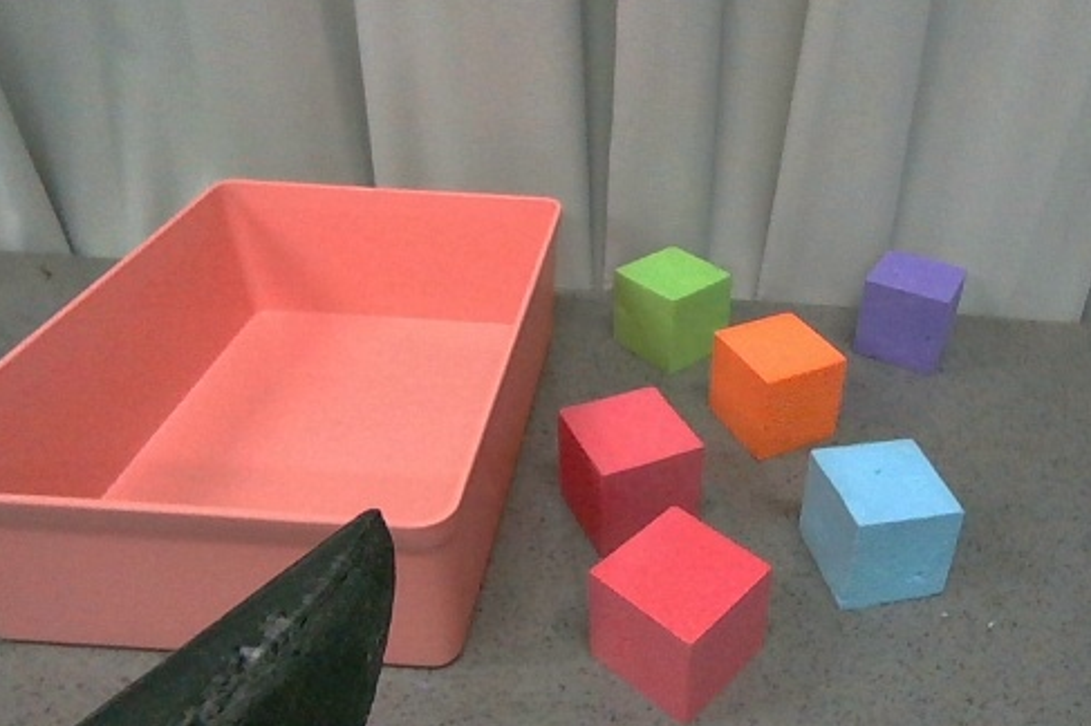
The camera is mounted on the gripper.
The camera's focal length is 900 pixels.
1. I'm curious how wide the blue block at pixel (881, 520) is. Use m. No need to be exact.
0.09 metres
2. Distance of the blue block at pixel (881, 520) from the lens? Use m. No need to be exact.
0.43 metres
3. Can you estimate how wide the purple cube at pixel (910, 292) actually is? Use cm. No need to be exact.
6 centimetres
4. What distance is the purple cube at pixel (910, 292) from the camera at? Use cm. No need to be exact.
63 centimetres
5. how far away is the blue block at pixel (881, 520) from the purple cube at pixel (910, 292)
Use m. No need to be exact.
0.24 metres
